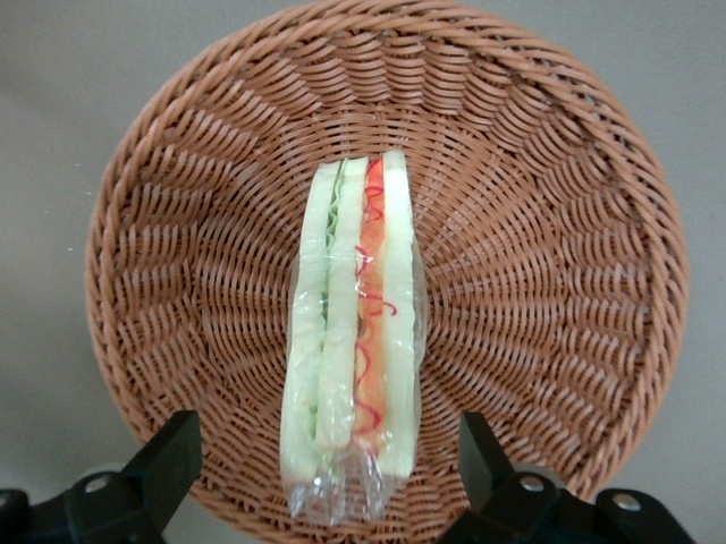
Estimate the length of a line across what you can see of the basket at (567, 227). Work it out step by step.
True size ≈ 28.8 cm
Edge pixels: (86, 272), (686, 272)
Size in the image = 686 − 86 = 600 px
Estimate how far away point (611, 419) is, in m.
0.22
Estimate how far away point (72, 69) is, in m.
0.25
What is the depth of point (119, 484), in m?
0.11
